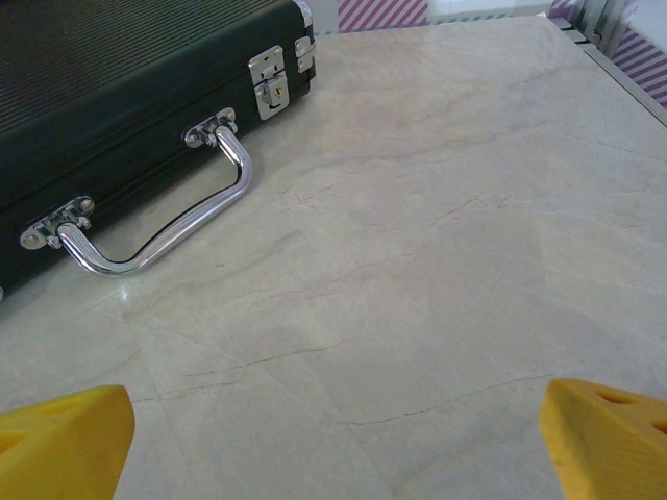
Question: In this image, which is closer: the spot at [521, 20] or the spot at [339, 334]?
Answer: the spot at [339, 334]

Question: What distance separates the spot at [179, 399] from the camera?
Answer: ~0.165 meters

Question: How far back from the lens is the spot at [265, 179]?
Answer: ~0.250 meters

